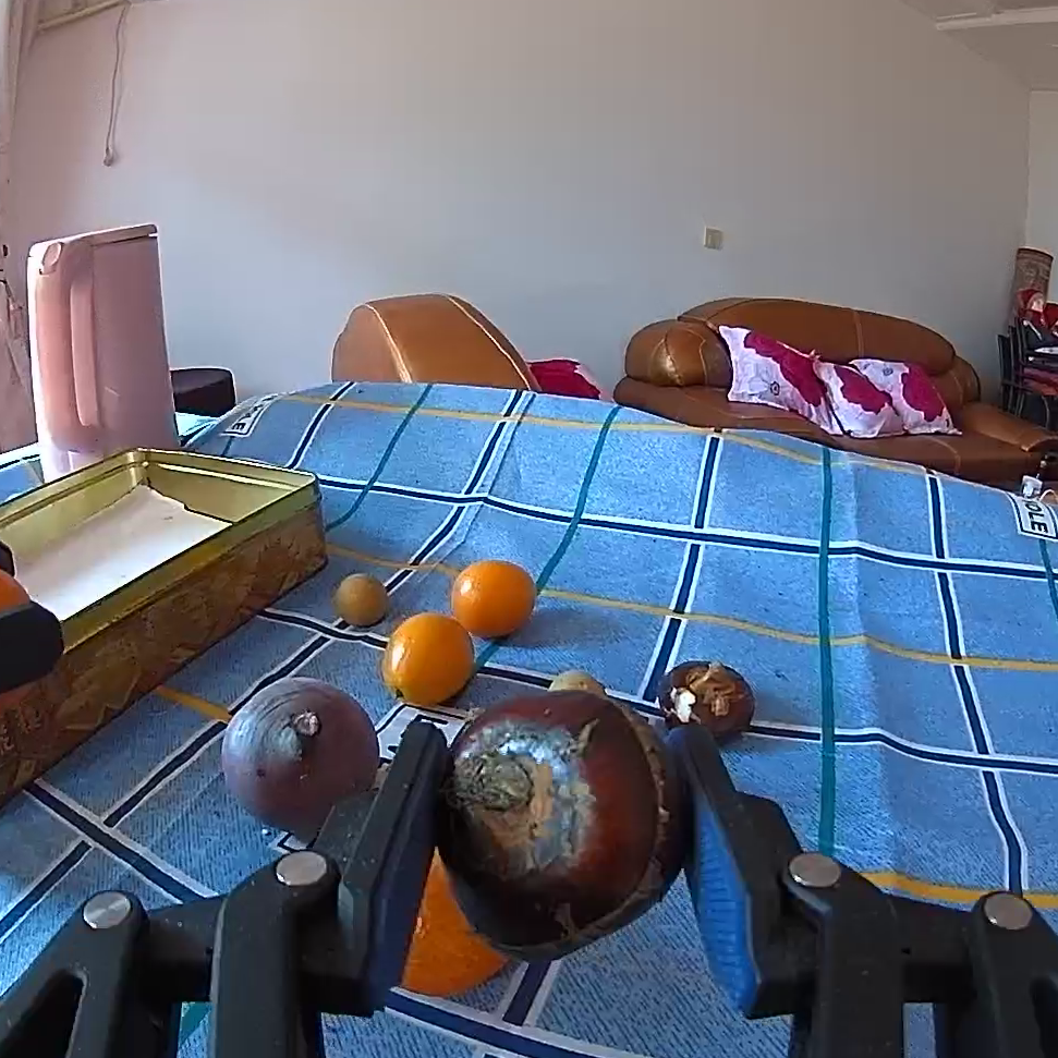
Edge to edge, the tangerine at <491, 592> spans 0.04 m.
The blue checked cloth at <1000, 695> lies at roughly 0.27 m from the camera.
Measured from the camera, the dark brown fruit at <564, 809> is 0.09 m away.
